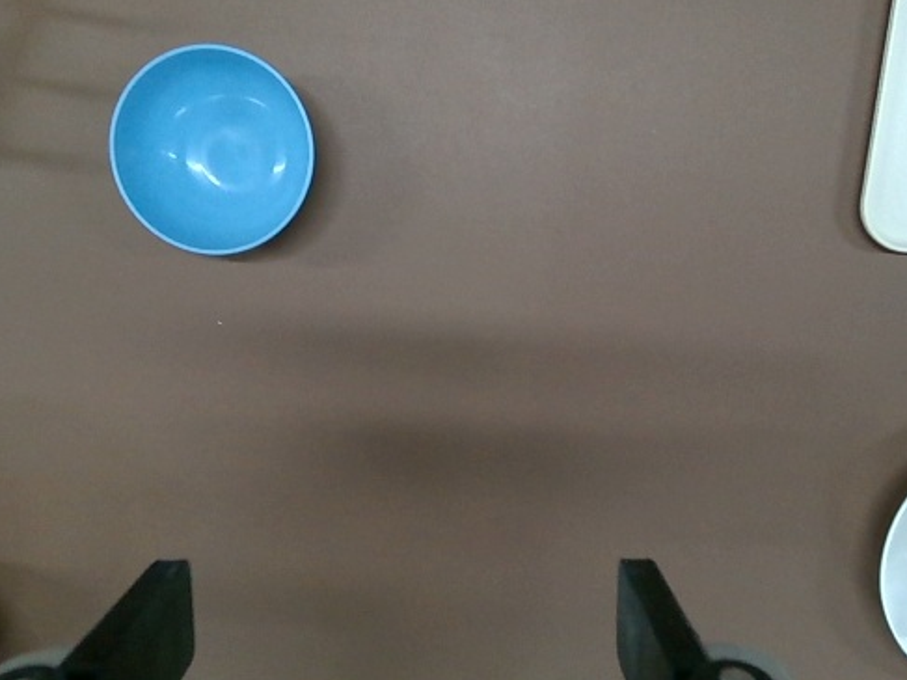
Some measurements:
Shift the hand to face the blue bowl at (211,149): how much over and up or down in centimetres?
Left: 16.0 cm; up: 13.9 cm.
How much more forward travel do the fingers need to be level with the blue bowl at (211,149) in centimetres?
35.4 cm.
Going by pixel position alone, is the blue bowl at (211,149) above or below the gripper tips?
Above.
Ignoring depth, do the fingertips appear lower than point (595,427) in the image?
Yes.
